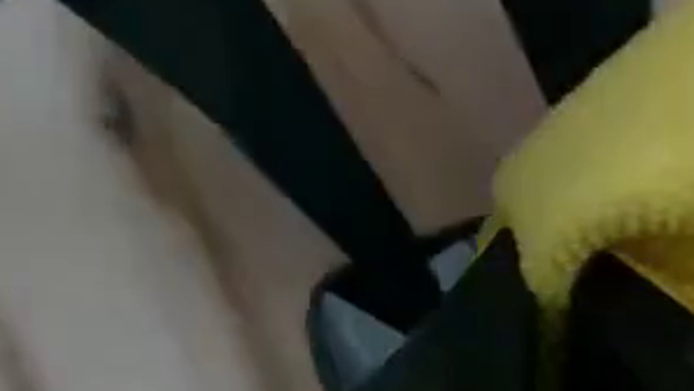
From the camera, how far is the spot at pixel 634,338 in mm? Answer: approximately 69 mm
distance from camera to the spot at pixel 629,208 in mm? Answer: approximately 78 mm
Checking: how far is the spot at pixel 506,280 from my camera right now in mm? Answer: approximately 82 mm
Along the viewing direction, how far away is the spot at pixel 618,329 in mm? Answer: approximately 71 mm
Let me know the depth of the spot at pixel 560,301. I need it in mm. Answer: approximately 85 mm
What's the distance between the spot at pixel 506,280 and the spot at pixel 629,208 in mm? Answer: approximately 16 mm
